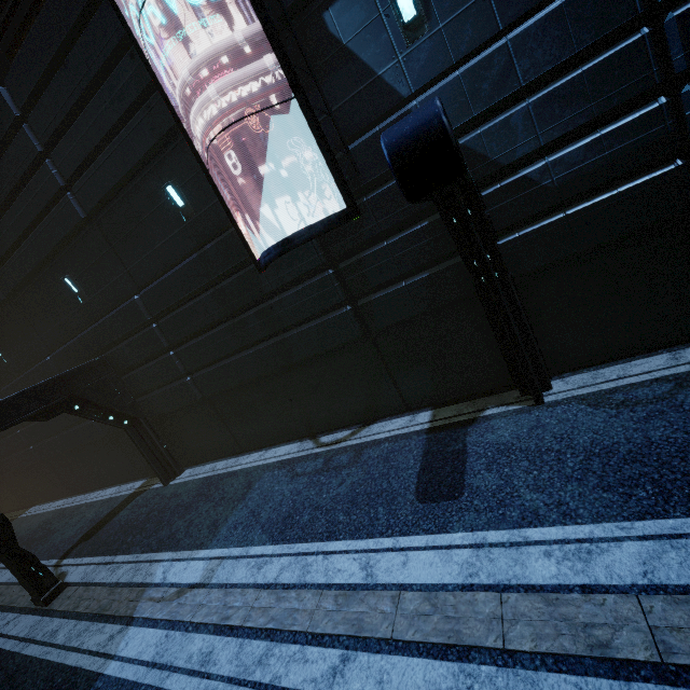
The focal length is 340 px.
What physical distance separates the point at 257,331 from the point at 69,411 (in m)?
6.60

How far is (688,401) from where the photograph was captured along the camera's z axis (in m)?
5.04

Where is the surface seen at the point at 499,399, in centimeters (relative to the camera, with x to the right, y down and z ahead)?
(329, 116, 734)

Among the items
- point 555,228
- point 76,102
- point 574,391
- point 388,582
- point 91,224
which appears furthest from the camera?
point 91,224

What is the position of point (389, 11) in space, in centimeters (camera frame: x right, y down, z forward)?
(75, -560, 579)

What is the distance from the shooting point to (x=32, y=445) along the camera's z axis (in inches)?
644

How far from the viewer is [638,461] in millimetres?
4547

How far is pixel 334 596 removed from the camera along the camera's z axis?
4.84 metres

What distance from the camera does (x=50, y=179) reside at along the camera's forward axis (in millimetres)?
9430

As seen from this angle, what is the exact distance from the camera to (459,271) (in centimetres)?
679

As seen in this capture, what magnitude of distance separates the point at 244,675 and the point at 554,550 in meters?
4.20

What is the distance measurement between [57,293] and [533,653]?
1482 centimetres

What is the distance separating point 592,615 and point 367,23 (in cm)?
879

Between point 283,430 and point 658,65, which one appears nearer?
point 658,65

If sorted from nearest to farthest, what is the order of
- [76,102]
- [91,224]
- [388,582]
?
[388,582] < [76,102] < [91,224]

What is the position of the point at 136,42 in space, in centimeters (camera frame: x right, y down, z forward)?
(-407, -591, 674)

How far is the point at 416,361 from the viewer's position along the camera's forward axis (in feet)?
26.5

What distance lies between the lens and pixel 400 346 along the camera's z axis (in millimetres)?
8070

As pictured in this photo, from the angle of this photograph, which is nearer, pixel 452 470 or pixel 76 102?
pixel 452 470

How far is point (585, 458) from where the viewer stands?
196 inches

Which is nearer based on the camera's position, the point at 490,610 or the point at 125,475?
the point at 490,610

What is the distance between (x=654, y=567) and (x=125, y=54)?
40.7 ft

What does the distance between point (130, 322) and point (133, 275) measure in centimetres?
149
